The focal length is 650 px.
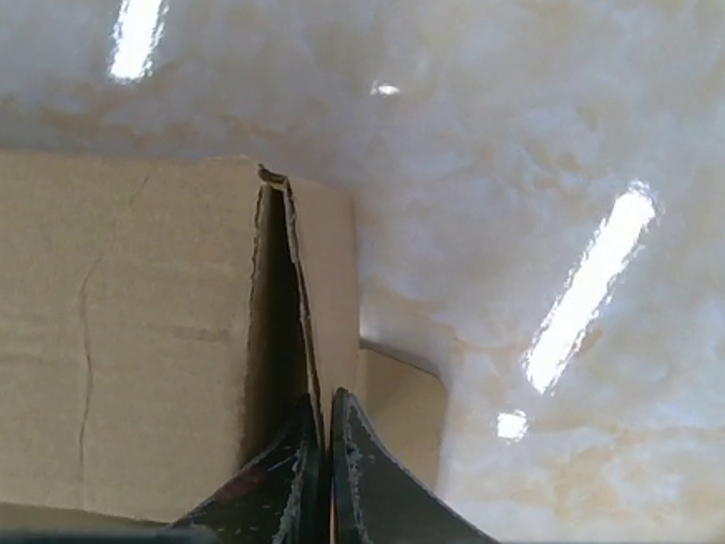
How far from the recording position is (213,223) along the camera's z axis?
111 mm

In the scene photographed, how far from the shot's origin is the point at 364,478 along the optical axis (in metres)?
0.09

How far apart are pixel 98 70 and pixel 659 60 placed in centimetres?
22.5

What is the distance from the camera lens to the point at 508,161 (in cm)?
26.5

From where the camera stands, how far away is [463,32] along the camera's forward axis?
25.4 cm

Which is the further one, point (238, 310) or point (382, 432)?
point (382, 432)

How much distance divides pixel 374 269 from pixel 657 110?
0.13 metres

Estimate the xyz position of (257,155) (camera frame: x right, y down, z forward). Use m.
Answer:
(-0.045, -0.049, 0.279)

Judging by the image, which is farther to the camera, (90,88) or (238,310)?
(90,88)

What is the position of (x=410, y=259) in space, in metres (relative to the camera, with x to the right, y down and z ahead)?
(0.021, -0.005, 0.282)

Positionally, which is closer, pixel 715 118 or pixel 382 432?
pixel 715 118

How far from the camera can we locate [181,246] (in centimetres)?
11.2

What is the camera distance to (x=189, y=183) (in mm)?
112

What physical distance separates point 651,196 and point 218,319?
20.7cm

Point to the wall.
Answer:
(32, 327)

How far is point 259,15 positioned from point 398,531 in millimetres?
236

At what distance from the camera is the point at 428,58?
0.26 m

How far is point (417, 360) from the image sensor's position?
29.5 cm
